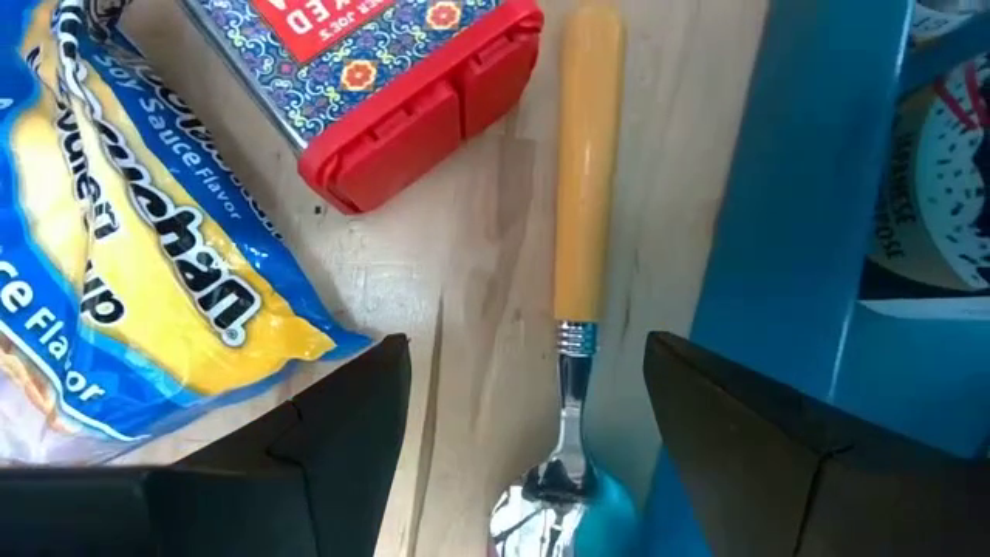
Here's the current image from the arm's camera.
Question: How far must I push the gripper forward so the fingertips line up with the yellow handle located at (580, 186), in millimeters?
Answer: approximately 53 millimeters

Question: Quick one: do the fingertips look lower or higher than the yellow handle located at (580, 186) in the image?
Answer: lower

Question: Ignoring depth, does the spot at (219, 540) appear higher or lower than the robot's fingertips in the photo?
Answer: lower

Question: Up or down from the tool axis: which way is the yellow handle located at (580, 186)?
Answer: up

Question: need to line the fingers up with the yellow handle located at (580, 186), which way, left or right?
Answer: right

